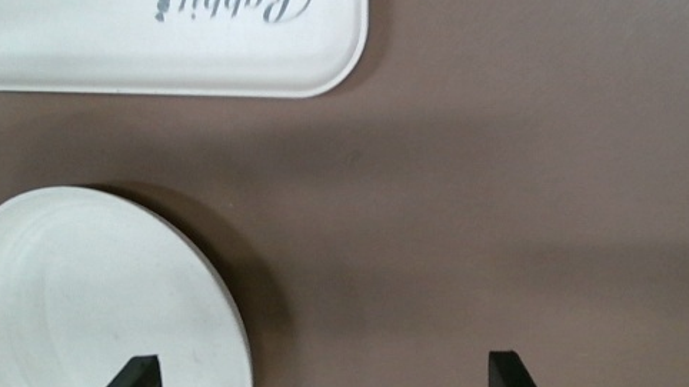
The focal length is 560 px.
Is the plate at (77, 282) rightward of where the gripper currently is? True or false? False
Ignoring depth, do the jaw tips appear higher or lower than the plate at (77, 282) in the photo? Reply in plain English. In the photo, the jaw tips appear lower than the plate at (77, 282).
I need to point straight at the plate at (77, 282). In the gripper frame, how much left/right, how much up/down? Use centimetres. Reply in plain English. The alignment correction needed for the plate at (77, 282) in the tool frame is 15.8 centimeters left and 3.1 centimeters down.
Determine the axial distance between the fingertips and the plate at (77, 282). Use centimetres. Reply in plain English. Along the gripper's pointing direction, the plate at (77, 282) lies ahead of the fingertips by 16.4 centimeters.
